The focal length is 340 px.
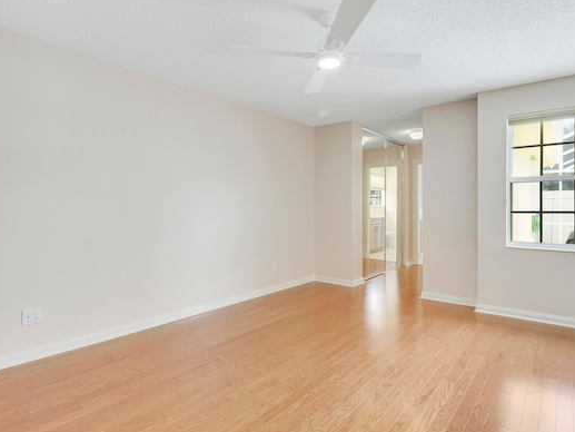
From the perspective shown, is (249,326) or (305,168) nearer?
(249,326)

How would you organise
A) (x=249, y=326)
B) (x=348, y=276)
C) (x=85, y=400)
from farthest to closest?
(x=348, y=276) > (x=249, y=326) > (x=85, y=400)

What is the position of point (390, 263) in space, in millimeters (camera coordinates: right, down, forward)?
(2013, 914, 6385)

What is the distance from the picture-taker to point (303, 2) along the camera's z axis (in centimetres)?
208

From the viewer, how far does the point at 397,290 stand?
470cm

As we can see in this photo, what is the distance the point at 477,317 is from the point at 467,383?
1.53m

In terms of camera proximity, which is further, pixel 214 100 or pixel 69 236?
pixel 214 100

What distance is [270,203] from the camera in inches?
185

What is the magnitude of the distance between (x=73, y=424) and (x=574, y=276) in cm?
413

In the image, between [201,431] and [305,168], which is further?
[305,168]

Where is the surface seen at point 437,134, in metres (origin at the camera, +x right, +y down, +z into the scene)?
(1.89, -1.03, 4.10)

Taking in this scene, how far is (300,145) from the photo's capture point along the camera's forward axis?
5186mm

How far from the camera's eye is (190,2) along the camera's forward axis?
7.06 ft

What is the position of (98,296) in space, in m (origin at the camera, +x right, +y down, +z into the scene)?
(-1.64, 0.70, 3.03)

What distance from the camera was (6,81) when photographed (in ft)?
8.41

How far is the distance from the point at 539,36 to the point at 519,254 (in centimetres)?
208

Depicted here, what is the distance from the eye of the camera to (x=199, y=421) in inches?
74.0

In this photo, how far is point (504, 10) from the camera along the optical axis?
2.09 meters

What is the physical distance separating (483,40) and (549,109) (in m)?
1.36

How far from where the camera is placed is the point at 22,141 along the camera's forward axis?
8.63 ft

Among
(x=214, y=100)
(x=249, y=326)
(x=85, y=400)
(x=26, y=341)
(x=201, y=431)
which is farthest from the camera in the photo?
(x=214, y=100)

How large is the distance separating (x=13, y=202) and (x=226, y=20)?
6.69 feet

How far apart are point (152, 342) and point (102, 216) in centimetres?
119
